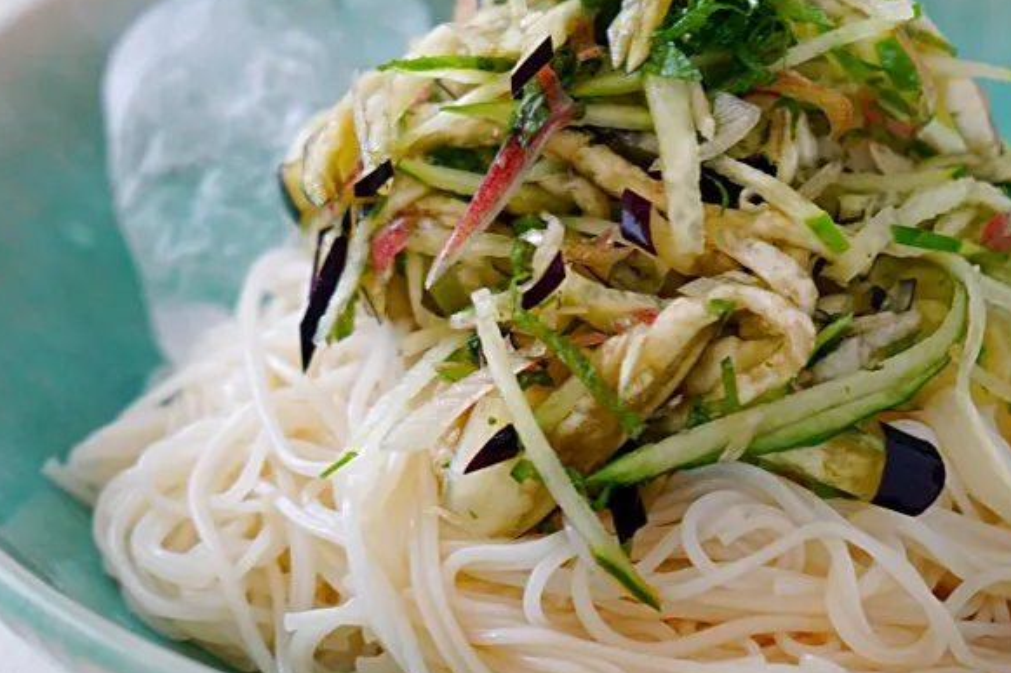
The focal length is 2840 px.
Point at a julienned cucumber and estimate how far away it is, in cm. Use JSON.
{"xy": [797, 411], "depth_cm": 34.3}
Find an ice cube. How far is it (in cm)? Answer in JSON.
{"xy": [228, 122], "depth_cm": 42.8}
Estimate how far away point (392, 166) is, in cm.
36.0
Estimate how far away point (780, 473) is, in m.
0.354
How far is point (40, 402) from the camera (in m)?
0.401
